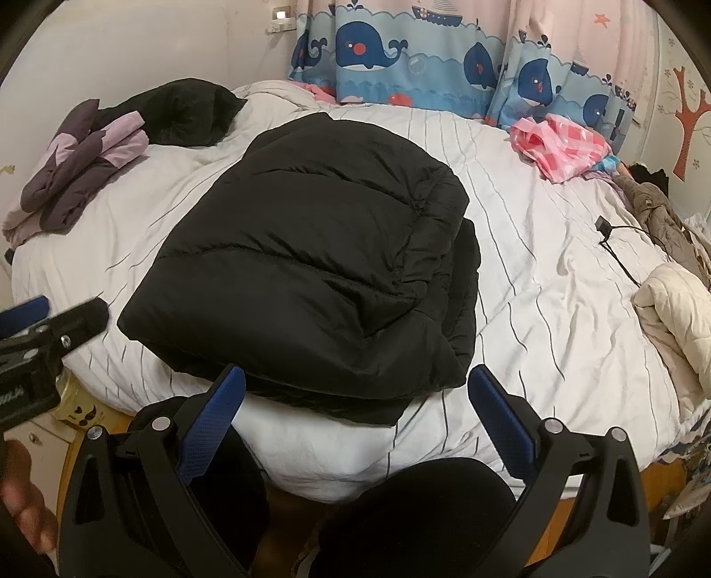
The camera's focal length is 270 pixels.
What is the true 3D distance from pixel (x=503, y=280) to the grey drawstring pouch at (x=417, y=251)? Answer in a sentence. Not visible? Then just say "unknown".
unknown

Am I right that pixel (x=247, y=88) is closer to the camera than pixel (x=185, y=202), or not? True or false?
false

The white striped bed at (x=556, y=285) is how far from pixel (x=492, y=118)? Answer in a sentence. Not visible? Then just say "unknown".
My estimate is 89.3cm.

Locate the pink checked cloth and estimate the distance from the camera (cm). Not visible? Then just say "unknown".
(x=560, y=142), 67.7cm

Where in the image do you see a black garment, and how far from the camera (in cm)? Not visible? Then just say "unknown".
(x=187, y=111), 47.7cm

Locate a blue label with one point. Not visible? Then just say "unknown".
unknown

